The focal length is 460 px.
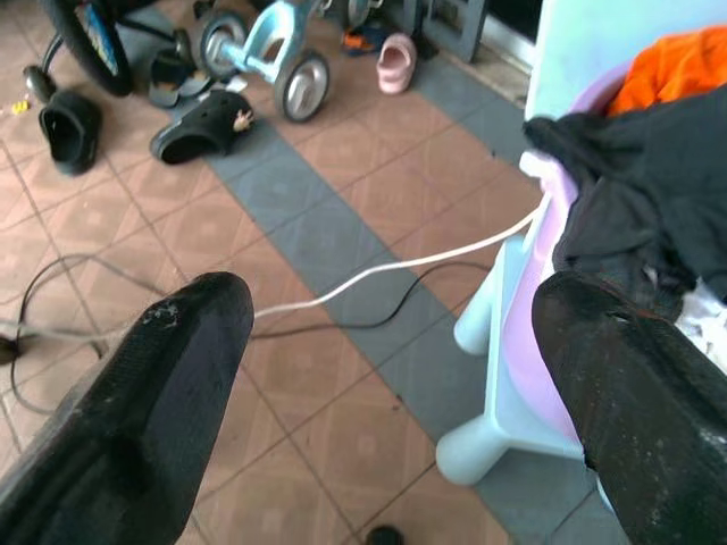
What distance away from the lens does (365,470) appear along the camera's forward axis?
803mm

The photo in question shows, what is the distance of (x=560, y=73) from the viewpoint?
0.41 meters

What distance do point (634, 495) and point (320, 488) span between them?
31.65 inches

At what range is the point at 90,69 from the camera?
3.303 ft

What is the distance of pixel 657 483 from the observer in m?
0.06

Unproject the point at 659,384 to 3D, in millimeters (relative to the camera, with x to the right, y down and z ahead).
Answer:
(40, 15, 62)

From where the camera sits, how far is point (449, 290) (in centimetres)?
94.1

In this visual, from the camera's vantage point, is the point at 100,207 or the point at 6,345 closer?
the point at 6,345

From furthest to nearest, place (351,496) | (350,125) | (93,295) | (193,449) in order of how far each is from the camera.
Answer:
(350,125) → (93,295) → (351,496) → (193,449)

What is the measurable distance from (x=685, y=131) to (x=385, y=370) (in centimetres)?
66.4

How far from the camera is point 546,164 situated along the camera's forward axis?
307 millimetres

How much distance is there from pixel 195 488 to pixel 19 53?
1.66 m

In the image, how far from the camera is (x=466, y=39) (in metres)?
1.17

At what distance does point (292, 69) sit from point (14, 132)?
2.415 feet

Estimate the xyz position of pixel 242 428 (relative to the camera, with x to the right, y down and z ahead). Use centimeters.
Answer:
(-22.7, 28.2, 83.6)

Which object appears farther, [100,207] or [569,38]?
[100,207]

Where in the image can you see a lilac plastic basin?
[521,332]

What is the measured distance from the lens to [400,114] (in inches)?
45.58
